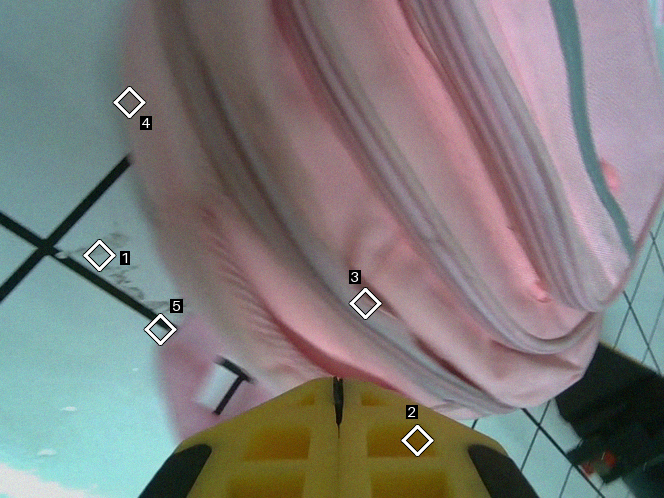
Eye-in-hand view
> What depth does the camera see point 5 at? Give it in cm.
The depth of point 5 is 16.9 cm.
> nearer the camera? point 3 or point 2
In the comparison between point 3 and point 2, the closer to the camera is point 2.
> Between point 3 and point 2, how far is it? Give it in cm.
Measured point to point, point 2 and point 3 are 8.5 cm apart.
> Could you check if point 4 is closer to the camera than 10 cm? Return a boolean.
False
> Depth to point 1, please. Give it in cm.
The camera is separated from point 1 by 15.3 cm.
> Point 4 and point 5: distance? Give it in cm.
The real-world distance between point 4 and point 5 is approximately 9.0 cm.
